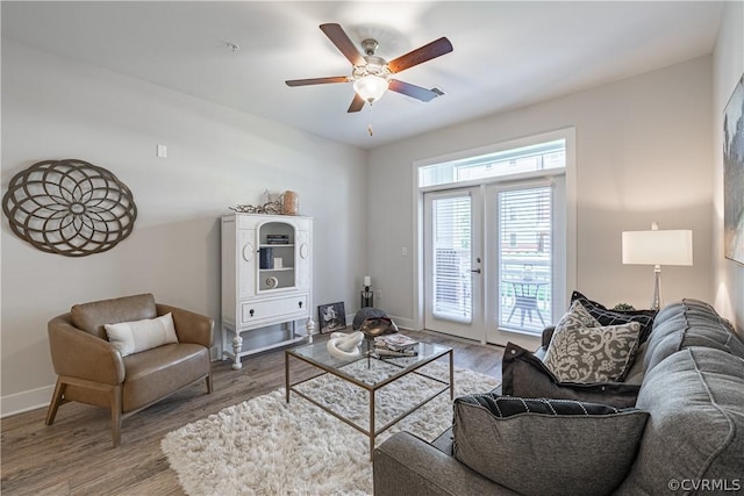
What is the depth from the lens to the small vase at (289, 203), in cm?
374.8
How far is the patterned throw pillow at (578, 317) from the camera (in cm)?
183.3
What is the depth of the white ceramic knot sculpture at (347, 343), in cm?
232.4
